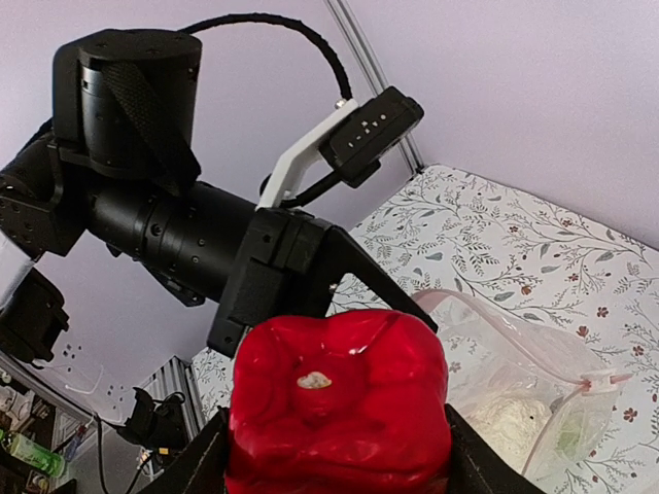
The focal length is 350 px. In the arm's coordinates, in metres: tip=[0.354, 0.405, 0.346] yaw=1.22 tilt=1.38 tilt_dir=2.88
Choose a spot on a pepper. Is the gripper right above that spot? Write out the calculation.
Pepper: at (340, 402)
Going straight down, the gripper lands at: (335, 424)
Error right in the image ≈ 0.012 m
Error up in the image ≈ -0.005 m (measured parallel to the ground, though from here the point appears above the landing spot)
Image right, in the arm's axes = (cos(yaw), sin(yaw)) = (cos(1.22), sin(1.22)) = (0.344, 0.939)
Image up, in the arm's axes = (-sin(yaw), cos(yaw)) = (-0.939, 0.344)
Move = error right × image right + error up × image up = 0.012 × (0.344, 0.939) + (-0.005) × (-0.939, 0.344) = (0.009, 0.010) m
Goal = tip + move = (0.354, 0.405) + (0.009, 0.010) = (0.363, 0.415) m
Length of the move = √(0.009² + 0.010²) = 0.013 m
Lined up (within 0.02 m)? 0.013 < 0.02, so yes
